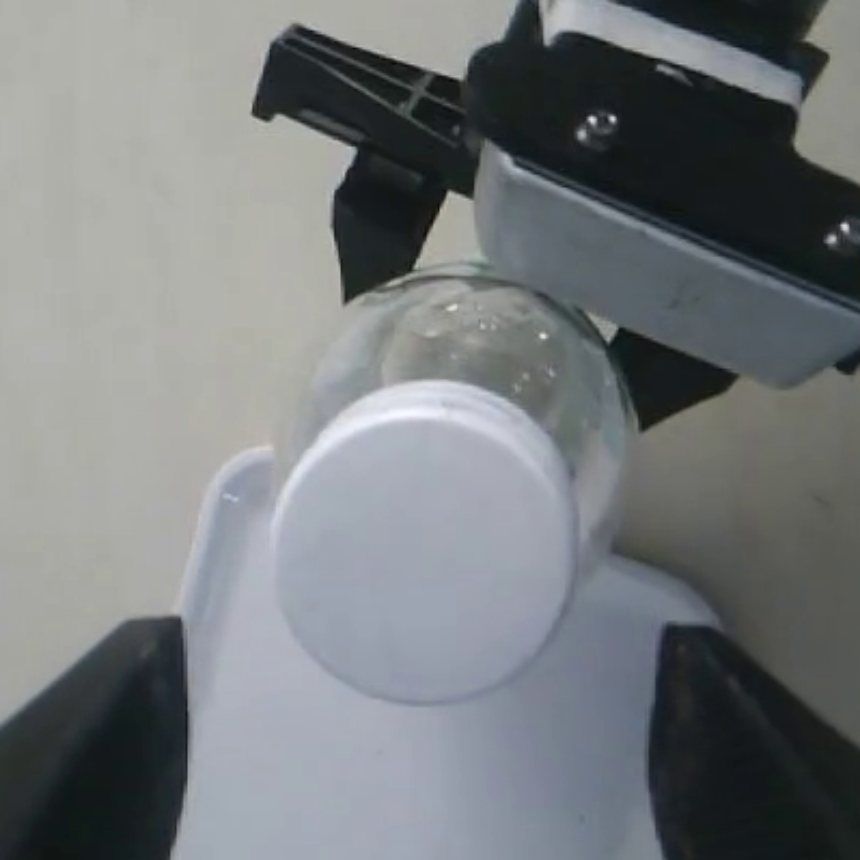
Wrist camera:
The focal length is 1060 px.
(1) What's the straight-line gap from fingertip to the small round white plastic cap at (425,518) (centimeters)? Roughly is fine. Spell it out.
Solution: Two centimetres.
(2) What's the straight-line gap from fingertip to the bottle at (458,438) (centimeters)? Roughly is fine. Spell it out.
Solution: Three centimetres.
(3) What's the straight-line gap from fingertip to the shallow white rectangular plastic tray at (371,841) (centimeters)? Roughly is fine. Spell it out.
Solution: Twenty-eight centimetres.
